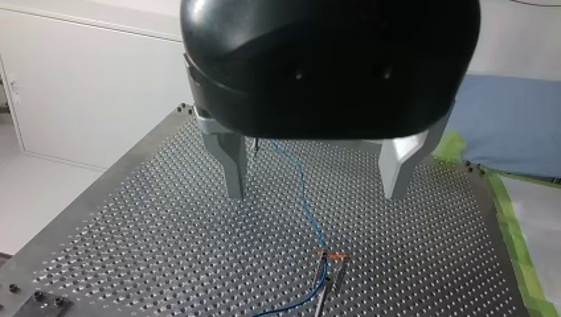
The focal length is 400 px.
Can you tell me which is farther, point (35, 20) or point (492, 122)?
point (35, 20)

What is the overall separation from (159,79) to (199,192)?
3.218ft

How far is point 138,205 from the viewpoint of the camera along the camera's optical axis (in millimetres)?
731

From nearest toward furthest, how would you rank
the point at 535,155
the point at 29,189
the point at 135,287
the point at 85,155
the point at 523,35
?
the point at 135,287
the point at 535,155
the point at 523,35
the point at 29,189
the point at 85,155

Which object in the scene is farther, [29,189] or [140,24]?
[29,189]

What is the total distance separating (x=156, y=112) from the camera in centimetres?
170.1

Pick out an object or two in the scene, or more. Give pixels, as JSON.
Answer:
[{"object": "orange-brown clip", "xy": [331, 255]}]

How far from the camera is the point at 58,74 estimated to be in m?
1.693

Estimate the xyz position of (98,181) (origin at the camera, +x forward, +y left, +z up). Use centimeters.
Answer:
(77.2, 35.7, -2.0)

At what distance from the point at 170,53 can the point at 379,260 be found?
1207mm

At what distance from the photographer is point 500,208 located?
2.905 ft

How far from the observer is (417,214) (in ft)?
2.703

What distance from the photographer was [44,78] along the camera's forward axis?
1714mm

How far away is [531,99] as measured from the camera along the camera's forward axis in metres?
1.098

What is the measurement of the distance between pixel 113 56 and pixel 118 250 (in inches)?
47.21

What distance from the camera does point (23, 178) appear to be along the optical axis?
1.818 metres

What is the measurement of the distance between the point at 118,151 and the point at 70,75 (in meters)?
0.372

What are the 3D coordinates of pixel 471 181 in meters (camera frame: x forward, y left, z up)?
(0.966, -0.447, -0.025)
